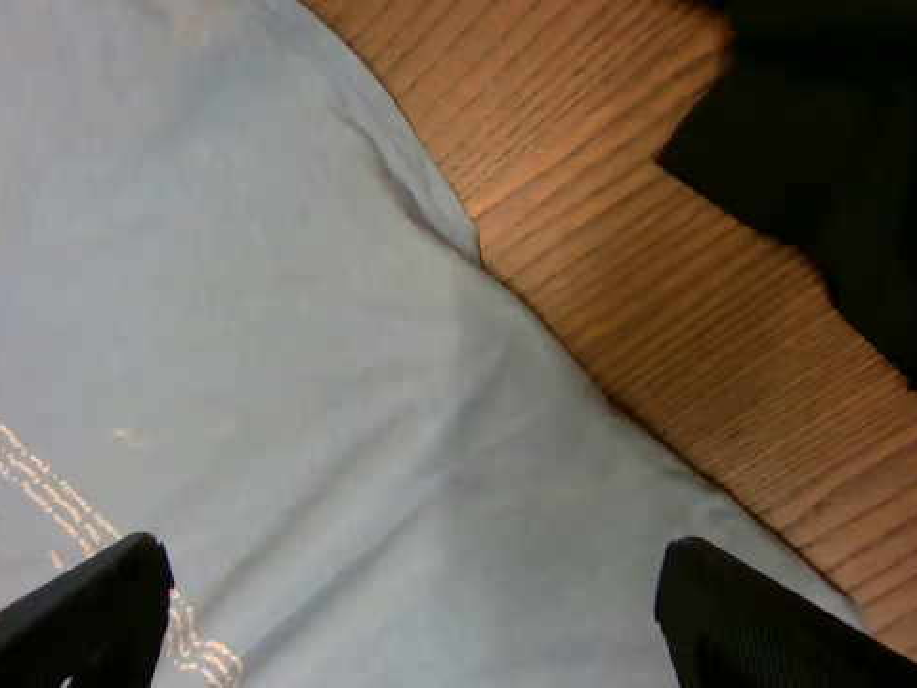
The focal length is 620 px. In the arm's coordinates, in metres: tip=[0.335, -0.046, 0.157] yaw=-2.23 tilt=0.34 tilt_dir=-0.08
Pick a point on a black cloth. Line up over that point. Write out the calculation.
Black cloth: at (853, 136)
Spot straight below the gripper: (490, 369)
Error right in the image: about 0.121 m
Error up in the image: about 0.087 m
Image right, in the arm's axes = (cos(yaw), sin(yaw)) = (cos(-2.23), sin(-2.23)) = (-0.612, -0.790)
Image up, in the arm's axes = (-sin(yaw), cos(yaw)) = (0.790, -0.612)
Move = error right * image right + error up * image up = 0.121 * (-0.612, -0.790) + 0.087 * (0.790, -0.612) = (-0.005, -0.149) m
New position = tip + move = (0.335, -0.046) + (-0.005, -0.149) = (0.330, -0.195) m
Length of the move = sqrt((-0.005)^2 + (-0.149)^2) = 0.149 m
Lined up to begin with (within 0.02 m)? 0.149 >= 0.02, so no
